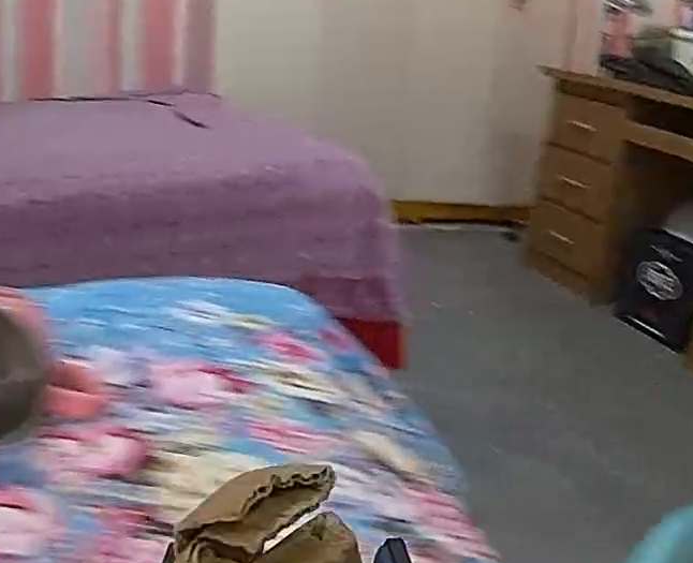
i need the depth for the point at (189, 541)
About 3.9 in.
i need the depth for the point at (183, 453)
About 11.6 in.
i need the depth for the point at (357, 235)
About 43.7 in.
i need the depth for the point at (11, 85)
About 99.3 in.
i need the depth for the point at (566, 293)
About 85.8 in.
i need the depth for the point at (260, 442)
About 12.1 in.
